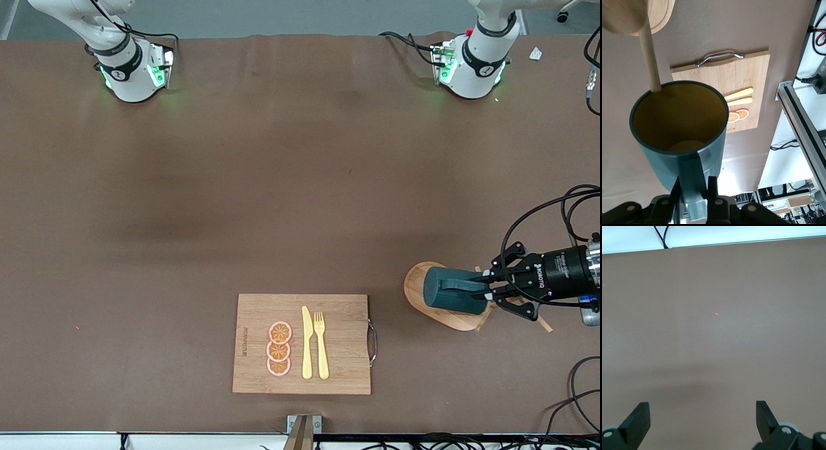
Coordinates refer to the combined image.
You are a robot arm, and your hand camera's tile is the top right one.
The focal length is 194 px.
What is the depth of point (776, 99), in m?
0.62
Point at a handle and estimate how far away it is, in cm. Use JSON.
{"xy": [693, 181], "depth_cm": 13.6}
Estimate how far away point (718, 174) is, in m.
0.19
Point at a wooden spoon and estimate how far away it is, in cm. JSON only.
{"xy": [649, 55], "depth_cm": 15.3}
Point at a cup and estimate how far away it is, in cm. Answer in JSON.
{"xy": [679, 122], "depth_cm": 21.2}
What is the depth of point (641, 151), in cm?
77.1
